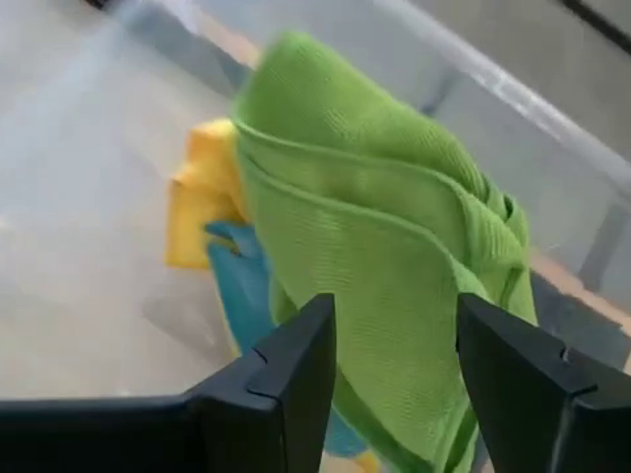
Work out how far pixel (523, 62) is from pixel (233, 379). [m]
About 1.547 m
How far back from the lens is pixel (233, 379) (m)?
About 0.065 m
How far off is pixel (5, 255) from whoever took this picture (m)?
About 0.270 m
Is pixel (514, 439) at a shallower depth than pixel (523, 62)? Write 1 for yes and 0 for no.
1
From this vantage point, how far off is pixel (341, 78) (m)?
About 0.162 m
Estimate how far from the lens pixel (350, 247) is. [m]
About 0.154 m
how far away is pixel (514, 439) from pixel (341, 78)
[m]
About 0.133 m
